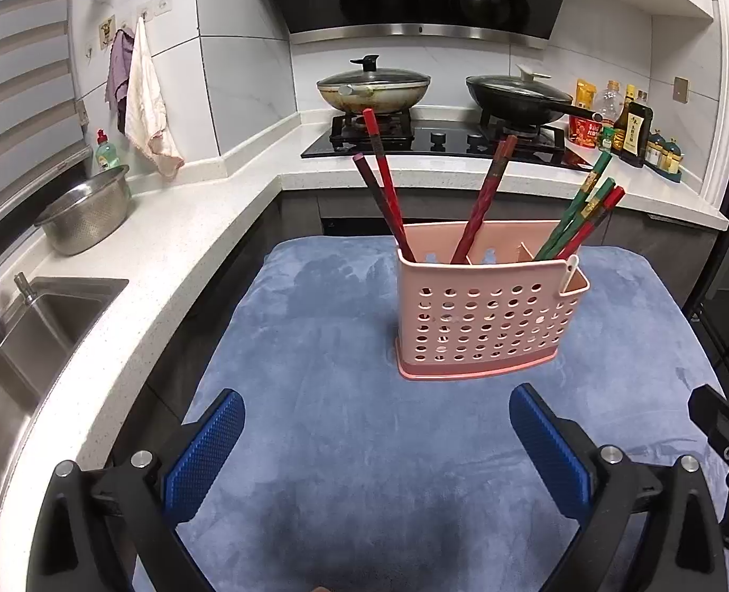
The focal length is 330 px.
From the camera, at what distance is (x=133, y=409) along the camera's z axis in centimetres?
28.9

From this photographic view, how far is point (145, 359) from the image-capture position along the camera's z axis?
0.309m

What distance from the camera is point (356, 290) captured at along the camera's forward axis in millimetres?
433

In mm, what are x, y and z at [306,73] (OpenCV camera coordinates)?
(-219, -820, 981)

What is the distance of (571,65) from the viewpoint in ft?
2.575

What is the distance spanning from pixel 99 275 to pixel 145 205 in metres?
0.296

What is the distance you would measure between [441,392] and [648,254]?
2.694 ft

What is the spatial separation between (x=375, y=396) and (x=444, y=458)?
0.306 ft

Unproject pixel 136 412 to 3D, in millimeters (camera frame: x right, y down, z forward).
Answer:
(-268, 136, 293)

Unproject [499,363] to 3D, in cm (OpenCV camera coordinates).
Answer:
(13.8, 7.0, 31.0)

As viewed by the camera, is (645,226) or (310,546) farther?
(645,226)

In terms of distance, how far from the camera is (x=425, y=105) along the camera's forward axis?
1.016m

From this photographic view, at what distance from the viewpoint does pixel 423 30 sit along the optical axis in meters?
0.784

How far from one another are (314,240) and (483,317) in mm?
347

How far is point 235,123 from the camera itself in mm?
686

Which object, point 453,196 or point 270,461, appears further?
point 453,196

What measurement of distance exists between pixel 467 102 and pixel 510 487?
1179 millimetres

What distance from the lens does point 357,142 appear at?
78.9 centimetres

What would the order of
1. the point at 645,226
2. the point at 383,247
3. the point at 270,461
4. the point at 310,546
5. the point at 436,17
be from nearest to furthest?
the point at 310,546, the point at 270,461, the point at 383,247, the point at 645,226, the point at 436,17

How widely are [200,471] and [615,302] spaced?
50.9 centimetres

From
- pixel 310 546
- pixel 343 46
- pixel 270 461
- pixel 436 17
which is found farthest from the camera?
pixel 343 46

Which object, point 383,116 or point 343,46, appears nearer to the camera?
point 383,116

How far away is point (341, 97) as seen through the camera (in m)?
0.717
